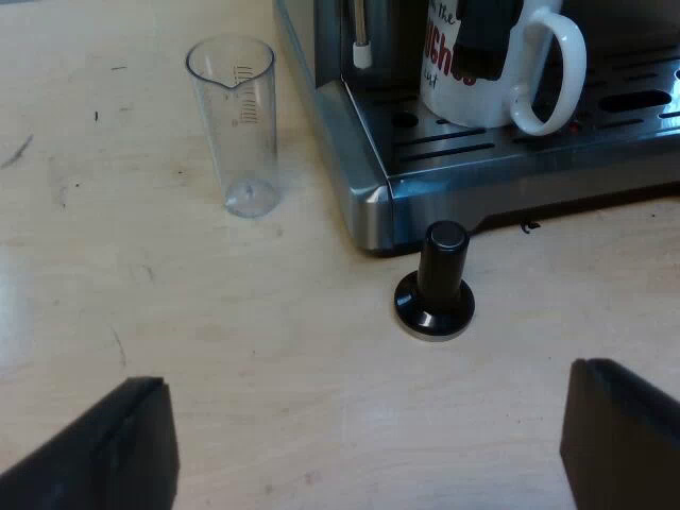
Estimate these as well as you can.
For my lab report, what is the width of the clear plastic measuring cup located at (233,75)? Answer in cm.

4.5 centimetres

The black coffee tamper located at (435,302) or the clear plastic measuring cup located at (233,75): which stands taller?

the clear plastic measuring cup

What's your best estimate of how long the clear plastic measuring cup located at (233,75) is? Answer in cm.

11.9 centimetres

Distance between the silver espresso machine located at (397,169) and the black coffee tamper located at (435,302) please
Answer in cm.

8.8 centimetres

